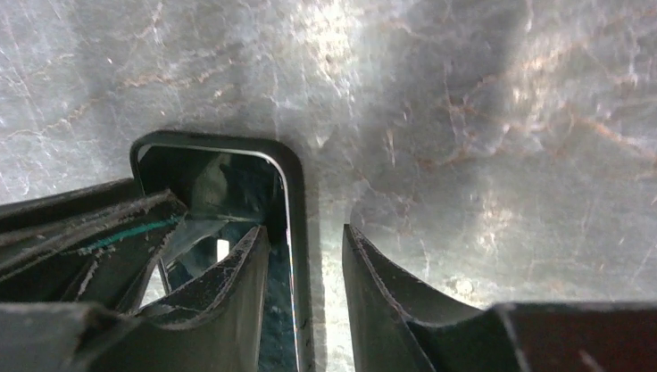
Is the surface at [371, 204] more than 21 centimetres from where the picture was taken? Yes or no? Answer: no
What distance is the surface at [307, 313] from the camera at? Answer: 17.7 centimetres
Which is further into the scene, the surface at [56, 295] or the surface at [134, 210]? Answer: the surface at [134, 210]
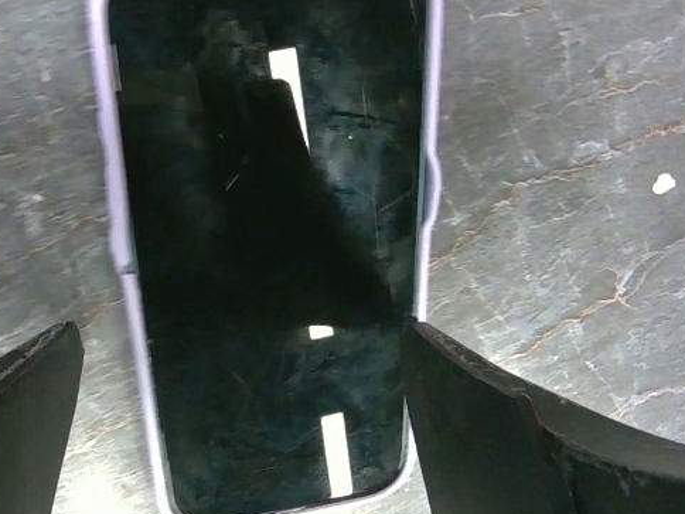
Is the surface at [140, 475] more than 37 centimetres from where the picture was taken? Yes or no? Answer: no
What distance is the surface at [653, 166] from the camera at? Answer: 19.0 centimetres
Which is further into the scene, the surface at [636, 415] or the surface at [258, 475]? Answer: the surface at [636, 415]
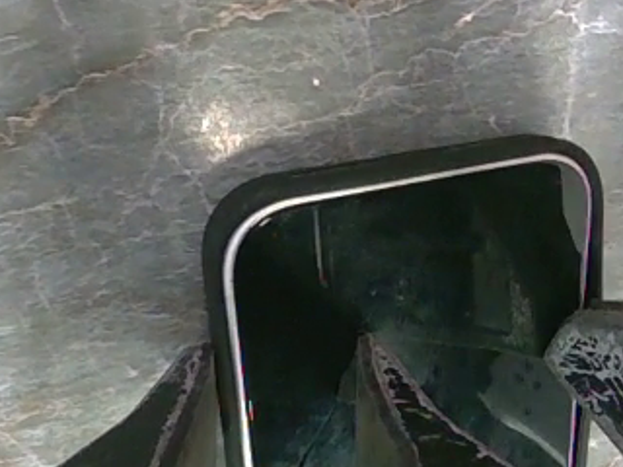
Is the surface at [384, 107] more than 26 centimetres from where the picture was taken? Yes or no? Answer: no
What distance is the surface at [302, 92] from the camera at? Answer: 14.3 centimetres
